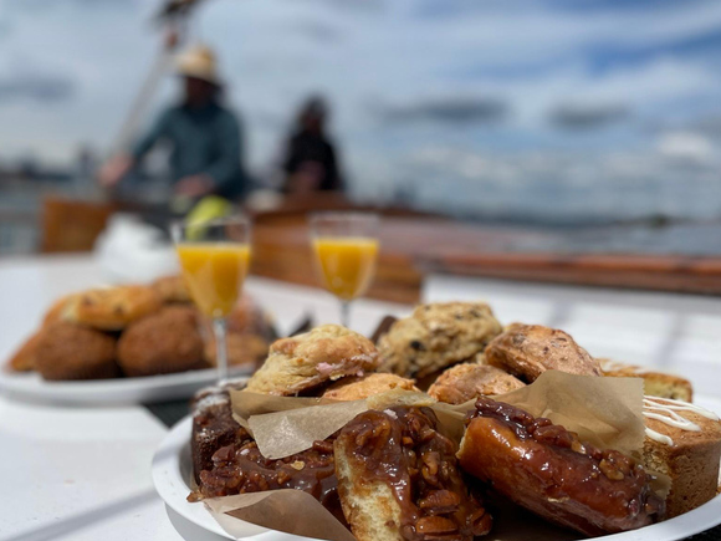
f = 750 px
Question: What's farther from the viewpoint: the baked pastry at column 557, row 473 or the champagne flute at column 214, row 270?
Answer: The champagne flute.

Question: What is the depth value of the biscuit at column 313, row 361? [cm] A rough figure will do.
Answer: 45 cm.

Question: Estimate the physical length of the champagne flute at column 214, row 270 from the picture. [cm] A rough figure will do.
Answer: 15 cm.

Question: Actual length of the baked pastry at column 557, row 473, please. [cm] A rough figure will do.
Answer: 10 cm.

